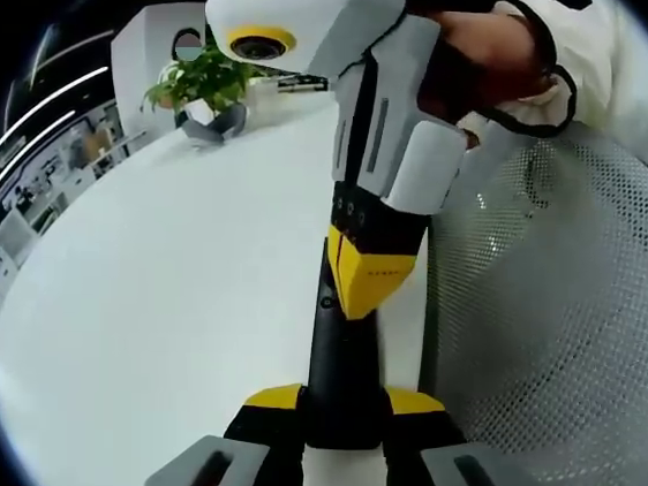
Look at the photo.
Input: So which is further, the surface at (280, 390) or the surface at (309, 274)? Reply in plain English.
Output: For the surface at (280, 390) versus the surface at (309, 274), the deeper object is the surface at (309, 274).
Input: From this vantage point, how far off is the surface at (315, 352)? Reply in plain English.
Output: From where the picture was taken, the surface at (315, 352) is about 12 cm away.
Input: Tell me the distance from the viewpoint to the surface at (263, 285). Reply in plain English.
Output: The distance between the lens and the surface at (263, 285) is 18 cm.
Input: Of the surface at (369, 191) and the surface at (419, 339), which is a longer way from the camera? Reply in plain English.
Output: Of the surface at (369, 191) and the surface at (419, 339), the one with the larger depth is the surface at (419, 339).
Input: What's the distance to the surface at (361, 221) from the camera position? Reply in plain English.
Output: The range from the camera to the surface at (361, 221) is 9 cm.
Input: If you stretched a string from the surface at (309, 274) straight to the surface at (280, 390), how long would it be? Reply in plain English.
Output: The vector from the surface at (309, 274) to the surface at (280, 390) has a length of 10 cm.
